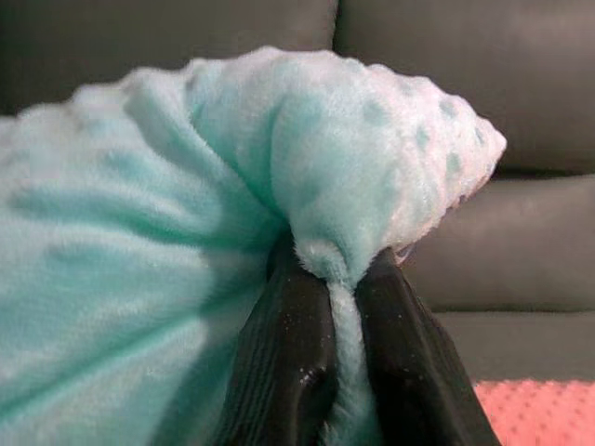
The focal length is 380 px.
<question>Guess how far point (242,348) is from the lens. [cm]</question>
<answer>6.2 centimetres</answer>
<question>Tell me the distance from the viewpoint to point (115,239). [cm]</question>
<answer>8.4 centimetres</answer>
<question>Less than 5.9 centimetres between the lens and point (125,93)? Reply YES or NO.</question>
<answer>NO</answer>
